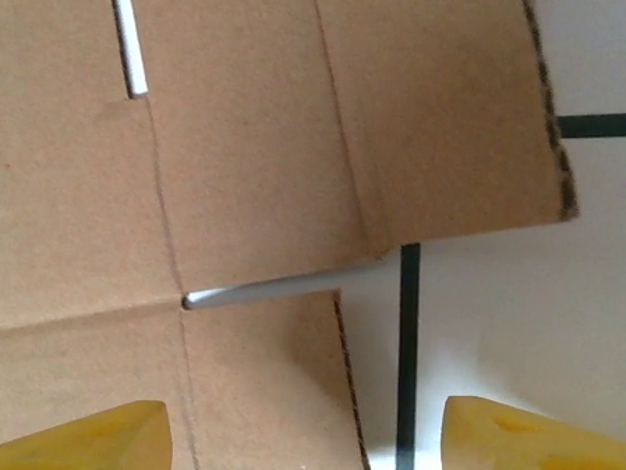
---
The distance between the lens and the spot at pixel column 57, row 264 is 15.4 centimeters.
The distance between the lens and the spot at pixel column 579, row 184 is 9.7 centimeters.
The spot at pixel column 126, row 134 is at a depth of 14.1 centimeters.
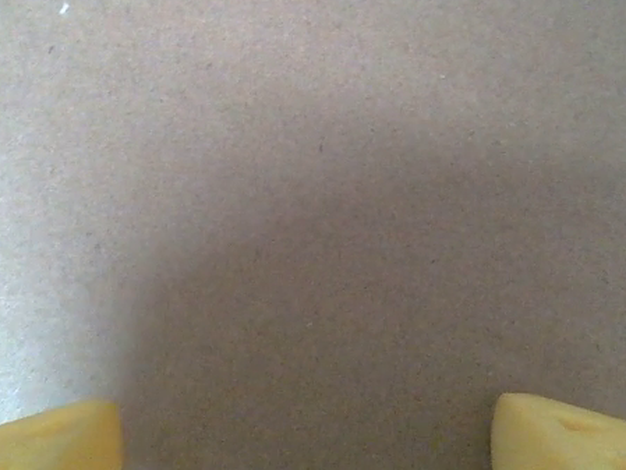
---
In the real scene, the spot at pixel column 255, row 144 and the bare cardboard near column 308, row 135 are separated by 1.0 centimeters, point to point.
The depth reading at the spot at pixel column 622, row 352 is 9.6 centimeters.
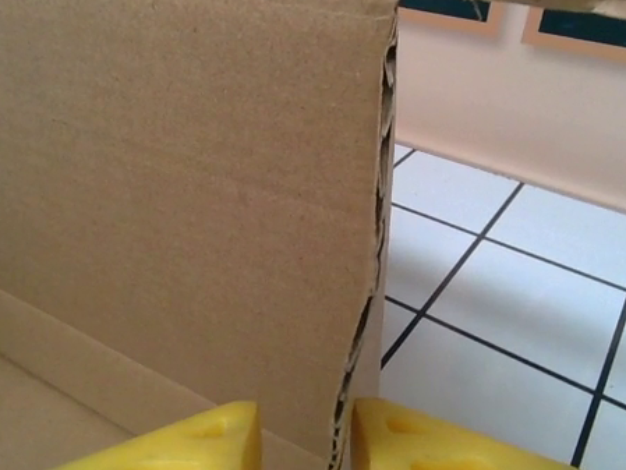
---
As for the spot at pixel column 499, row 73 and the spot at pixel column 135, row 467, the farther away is the spot at pixel column 499, row 73.
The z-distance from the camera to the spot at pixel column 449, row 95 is 51.0 centimeters.
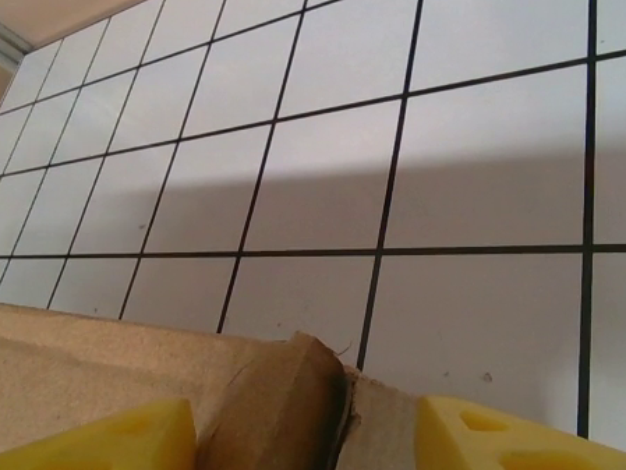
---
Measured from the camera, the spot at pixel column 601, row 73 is 26.6 centimeters away.
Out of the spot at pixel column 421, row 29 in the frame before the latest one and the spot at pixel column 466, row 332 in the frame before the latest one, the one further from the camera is the spot at pixel column 421, row 29 in the frame before the latest one.
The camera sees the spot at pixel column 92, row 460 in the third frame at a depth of 6.9 centimeters.
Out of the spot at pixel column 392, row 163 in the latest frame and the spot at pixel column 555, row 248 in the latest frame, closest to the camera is the spot at pixel column 555, row 248 in the latest frame.
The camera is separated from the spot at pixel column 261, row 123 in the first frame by 12.3 centimeters.
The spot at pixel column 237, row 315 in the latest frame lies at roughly 33.1 centimeters from the camera.
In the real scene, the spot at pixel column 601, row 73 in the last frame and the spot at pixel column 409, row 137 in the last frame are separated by 9.9 centimeters, point to point.
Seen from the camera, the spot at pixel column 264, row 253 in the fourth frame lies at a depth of 34.0 centimeters.
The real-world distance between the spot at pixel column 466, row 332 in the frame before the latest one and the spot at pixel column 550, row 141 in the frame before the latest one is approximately 23.8 centimeters.
